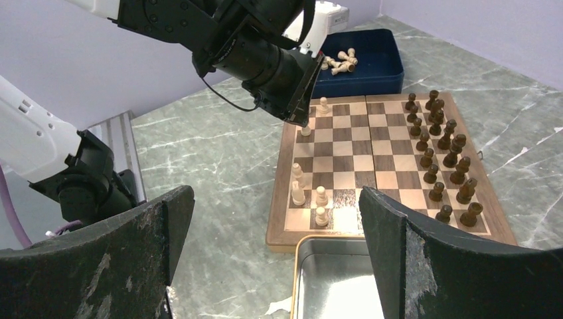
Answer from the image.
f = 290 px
Input: In this picture, how far from the camera is the pale chessmen at 321,216?
A. 175 millimetres
B. 711 millimetres
C. 353 millimetres
Output: C
Input: Horizontal alignment with the pale chessmen at 321,216 requires moving which way, left or right?
A. left
B. right
Output: B
Input: In 3D, how far are the fingertips from the board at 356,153?
A. 309 millimetres
B. 454 millimetres
C. 210 millimetres
D. 669 millimetres
Output: A
